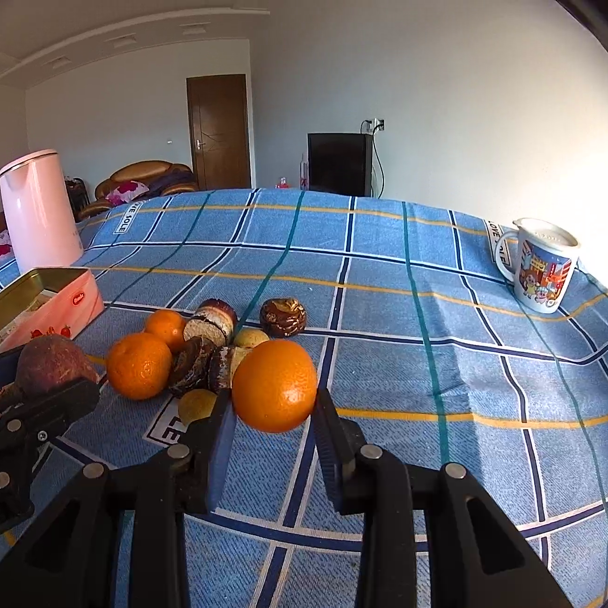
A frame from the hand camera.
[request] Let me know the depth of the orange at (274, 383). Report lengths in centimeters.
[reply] about 10 centimeters
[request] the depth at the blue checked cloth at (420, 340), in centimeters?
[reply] about 21 centimeters
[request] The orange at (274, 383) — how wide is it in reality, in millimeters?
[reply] about 33 millimeters
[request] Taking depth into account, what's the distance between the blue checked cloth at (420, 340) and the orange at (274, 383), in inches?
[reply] about 6 inches
